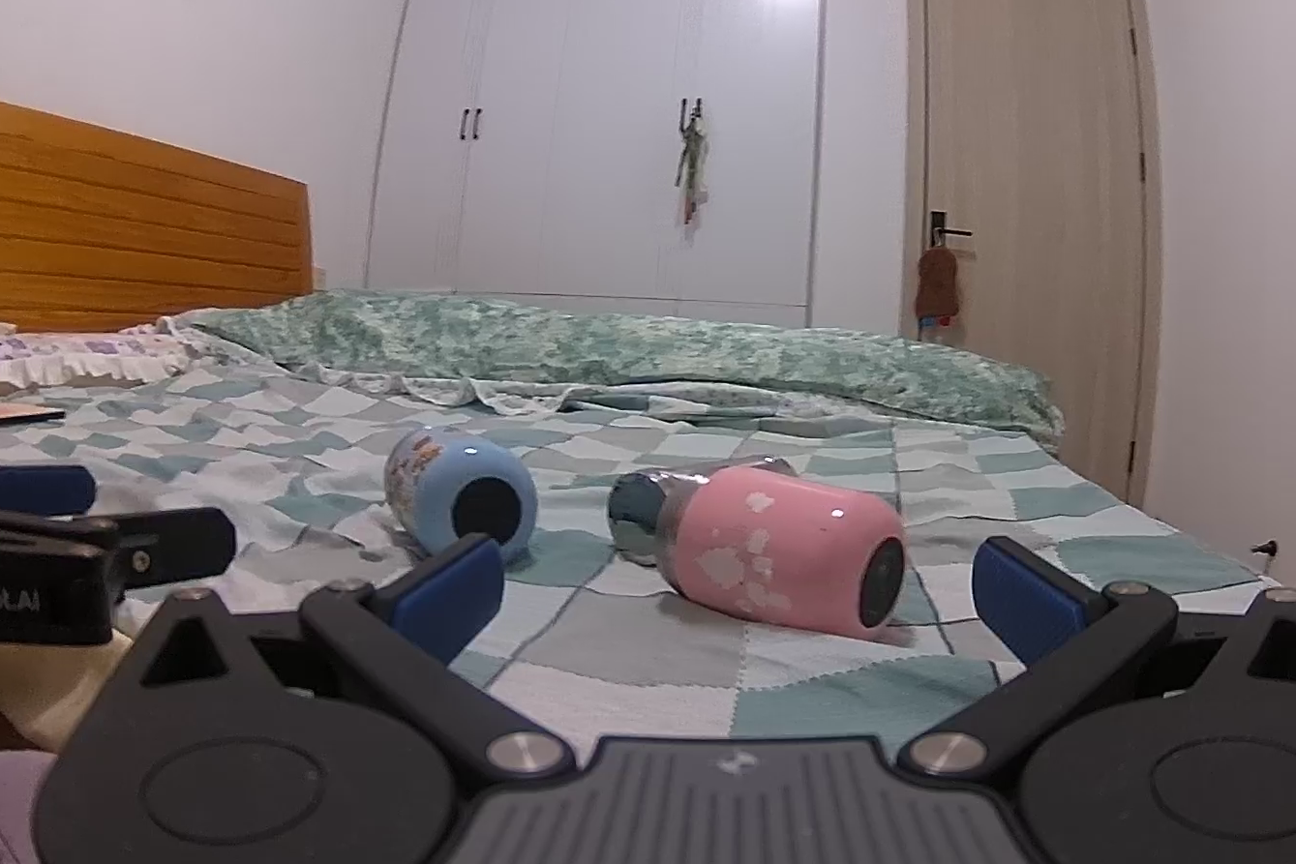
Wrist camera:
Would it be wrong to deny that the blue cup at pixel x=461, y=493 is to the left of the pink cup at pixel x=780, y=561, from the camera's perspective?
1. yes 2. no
1
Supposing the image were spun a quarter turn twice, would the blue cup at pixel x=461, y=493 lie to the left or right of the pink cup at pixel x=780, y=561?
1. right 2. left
1
